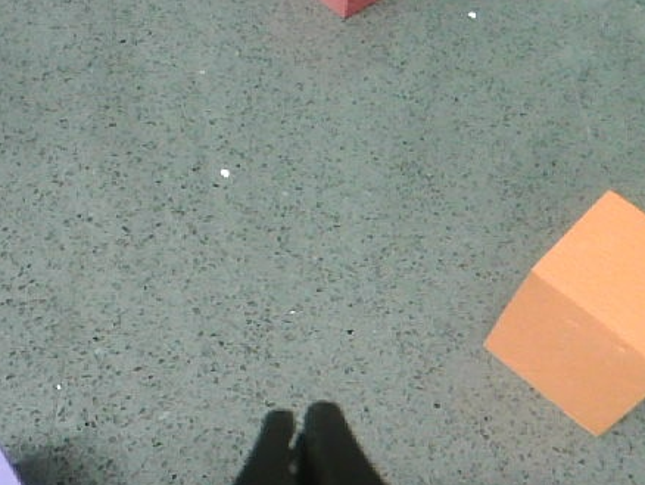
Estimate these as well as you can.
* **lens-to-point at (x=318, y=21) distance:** 44.2 centimetres
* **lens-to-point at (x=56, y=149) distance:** 35.6 centimetres
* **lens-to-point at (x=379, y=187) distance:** 37.1 centimetres
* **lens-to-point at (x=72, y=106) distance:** 37.4 centimetres
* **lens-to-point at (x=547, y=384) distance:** 30.8 centimetres
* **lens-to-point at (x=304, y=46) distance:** 42.7 centimetres
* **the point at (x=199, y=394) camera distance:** 29.3 centimetres
